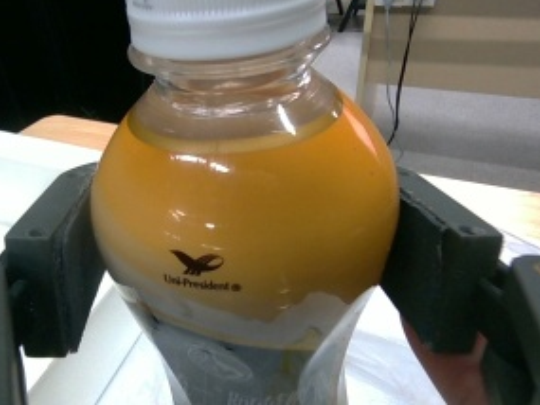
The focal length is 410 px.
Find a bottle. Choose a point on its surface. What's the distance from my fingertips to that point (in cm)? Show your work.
Where the fingertips would meet: at (243, 209), depth: about 11.2 cm
Bottle: at (243, 197), depth: about 6.6 cm
Ahead = object depth - fingertip depth = 6.6 - 11.2 = -4.6 cm
Right of the fingertips: about -0.4 cm
Down from the fingertips: about -0.5 cm
Total distance = sqrt(ahead^2 + right^2 + down^2) = sqrt((-4.6)^2 + (-0.4)^2 + (-0.5)^2) = 4.6 cm
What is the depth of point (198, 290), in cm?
7.0
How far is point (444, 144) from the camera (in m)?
1.676
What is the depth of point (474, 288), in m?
0.074
